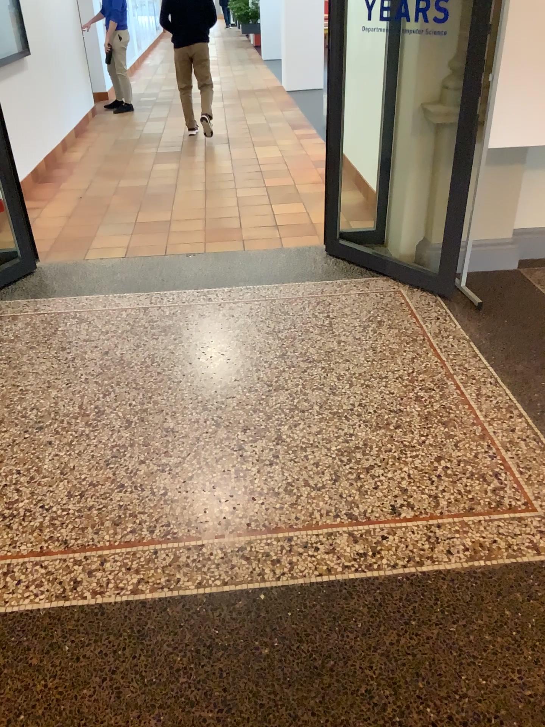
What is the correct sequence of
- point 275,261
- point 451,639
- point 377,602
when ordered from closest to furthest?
point 451,639 → point 377,602 → point 275,261

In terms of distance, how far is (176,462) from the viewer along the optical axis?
2146 millimetres

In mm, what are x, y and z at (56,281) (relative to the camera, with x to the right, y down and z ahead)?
(-1259, -437, 3545)

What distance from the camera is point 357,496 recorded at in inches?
77.9

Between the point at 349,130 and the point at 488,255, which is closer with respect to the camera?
the point at 488,255

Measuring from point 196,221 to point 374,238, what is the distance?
137 centimetres

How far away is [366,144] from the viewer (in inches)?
174

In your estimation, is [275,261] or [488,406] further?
[275,261]

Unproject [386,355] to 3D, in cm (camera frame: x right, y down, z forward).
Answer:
(52, 0, 274)

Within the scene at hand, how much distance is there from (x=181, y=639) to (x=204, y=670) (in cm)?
11

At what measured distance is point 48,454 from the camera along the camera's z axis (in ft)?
7.22

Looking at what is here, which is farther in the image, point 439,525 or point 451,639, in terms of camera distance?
point 439,525

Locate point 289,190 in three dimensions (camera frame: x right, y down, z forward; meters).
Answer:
(0.15, -1.34, 4.90)

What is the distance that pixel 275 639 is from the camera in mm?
1543

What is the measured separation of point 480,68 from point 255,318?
1514mm

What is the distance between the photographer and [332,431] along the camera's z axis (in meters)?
2.28

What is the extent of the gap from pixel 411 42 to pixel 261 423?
205 cm

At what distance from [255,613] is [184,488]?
55cm

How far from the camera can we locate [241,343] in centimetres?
286

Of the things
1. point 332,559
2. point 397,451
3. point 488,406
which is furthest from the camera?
point 488,406

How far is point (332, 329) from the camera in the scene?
2959mm

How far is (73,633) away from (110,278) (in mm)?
2343

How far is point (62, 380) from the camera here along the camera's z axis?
262cm
